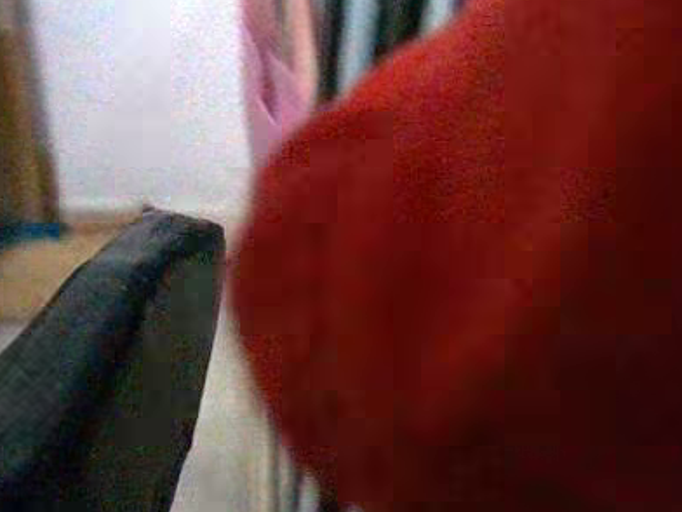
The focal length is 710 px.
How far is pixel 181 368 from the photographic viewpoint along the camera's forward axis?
0.283ft

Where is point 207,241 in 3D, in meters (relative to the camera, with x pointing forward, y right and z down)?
(0.090, -0.017, -0.002)

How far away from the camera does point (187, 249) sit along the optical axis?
0.084 metres

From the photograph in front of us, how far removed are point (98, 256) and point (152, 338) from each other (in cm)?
1.2

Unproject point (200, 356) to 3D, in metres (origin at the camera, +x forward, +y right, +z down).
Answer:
(0.093, -0.018, 0.012)

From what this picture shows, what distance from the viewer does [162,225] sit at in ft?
0.288

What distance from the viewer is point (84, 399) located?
64 millimetres

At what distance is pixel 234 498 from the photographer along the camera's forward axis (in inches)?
37.89

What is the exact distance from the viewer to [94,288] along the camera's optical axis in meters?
0.074

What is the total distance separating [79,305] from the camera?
71 mm

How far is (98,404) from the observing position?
0.212 feet

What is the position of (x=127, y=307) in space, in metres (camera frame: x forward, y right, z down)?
(0.071, -0.021, 0.005)

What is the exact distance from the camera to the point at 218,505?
0.955 metres
